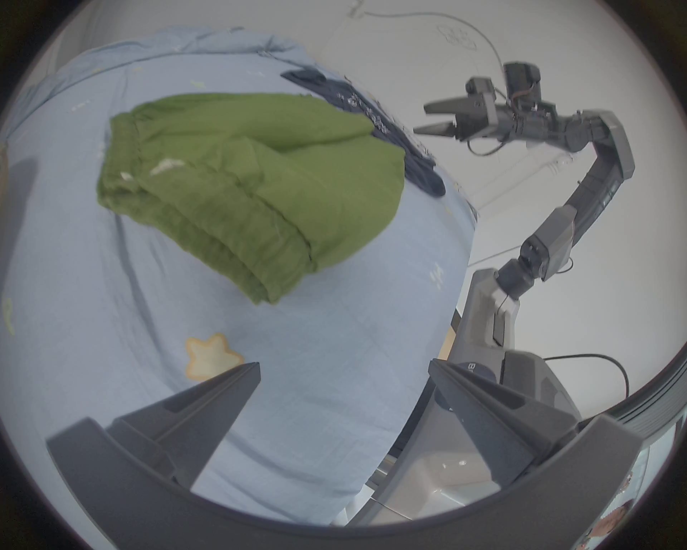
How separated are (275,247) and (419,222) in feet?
1.03

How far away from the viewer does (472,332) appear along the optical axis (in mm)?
257

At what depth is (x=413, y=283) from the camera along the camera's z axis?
23.9cm

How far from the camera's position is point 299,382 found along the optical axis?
0.388ft

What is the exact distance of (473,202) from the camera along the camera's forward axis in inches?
27.42

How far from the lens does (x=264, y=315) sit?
0.12 meters

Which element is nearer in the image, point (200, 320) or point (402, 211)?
point (200, 320)

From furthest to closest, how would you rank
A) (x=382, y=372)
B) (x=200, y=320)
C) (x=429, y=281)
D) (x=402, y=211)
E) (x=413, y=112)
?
(x=413, y=112) → (x=402, y=211) → (x=429, y=281) → (x=382, y=372) → (x=200, y=320)

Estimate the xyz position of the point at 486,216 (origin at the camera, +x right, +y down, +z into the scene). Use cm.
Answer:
(63.3, -25.9, 67.7)

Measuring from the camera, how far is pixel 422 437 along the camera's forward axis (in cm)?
14.4

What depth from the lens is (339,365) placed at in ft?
0.46

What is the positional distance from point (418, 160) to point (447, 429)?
1.924 feet

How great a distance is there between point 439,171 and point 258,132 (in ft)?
2.40

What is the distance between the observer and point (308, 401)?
11.5 centimetres

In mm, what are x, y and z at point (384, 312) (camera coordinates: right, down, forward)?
(42, 39, 189)

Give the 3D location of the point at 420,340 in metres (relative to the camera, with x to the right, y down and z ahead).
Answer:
(0.090, 0.076, 0.201)

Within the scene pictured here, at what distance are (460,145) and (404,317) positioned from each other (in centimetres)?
85.5

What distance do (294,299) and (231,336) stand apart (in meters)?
0.05

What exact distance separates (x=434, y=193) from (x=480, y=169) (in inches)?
17.31

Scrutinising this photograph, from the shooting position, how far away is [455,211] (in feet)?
1.75

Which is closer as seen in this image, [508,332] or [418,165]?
[508,332]

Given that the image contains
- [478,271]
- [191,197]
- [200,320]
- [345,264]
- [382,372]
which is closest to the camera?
[191,197]

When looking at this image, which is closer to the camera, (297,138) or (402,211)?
(297,138)
